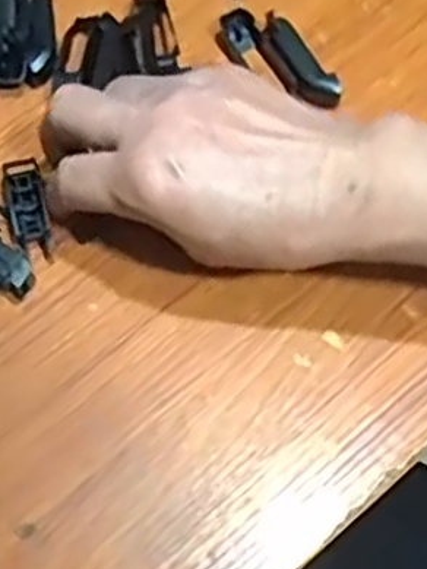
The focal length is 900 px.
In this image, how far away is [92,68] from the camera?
435 mm

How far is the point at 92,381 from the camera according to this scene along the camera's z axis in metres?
0.40

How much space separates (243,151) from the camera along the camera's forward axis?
0.35m

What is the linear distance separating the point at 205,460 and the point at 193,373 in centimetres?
3.9

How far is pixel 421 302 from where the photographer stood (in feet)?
1.36

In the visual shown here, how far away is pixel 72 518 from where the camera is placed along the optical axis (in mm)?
371

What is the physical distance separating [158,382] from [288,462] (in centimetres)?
6.7

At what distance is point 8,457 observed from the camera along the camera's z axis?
1.253 feet

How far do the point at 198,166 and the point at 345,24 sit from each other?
0.17m

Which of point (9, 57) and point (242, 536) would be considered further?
point (9, 57)

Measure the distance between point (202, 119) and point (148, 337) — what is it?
0.10 metres

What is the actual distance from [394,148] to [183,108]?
8.0 cm

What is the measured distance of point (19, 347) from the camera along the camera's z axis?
403 mm

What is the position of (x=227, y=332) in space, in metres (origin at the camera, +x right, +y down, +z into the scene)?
(0.006, 0.022, 0.404)

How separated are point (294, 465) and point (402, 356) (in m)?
0.07

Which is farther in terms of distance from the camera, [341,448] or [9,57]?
[9,57]

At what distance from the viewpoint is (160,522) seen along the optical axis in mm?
370

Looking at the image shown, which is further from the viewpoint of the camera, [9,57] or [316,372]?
[9,57]

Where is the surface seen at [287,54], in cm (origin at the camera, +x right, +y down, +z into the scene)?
(3.5, -11.0, 45.4)

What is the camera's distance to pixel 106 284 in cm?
41.1

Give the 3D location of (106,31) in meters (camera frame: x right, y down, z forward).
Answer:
(-0.052, -0.121, 0.449)
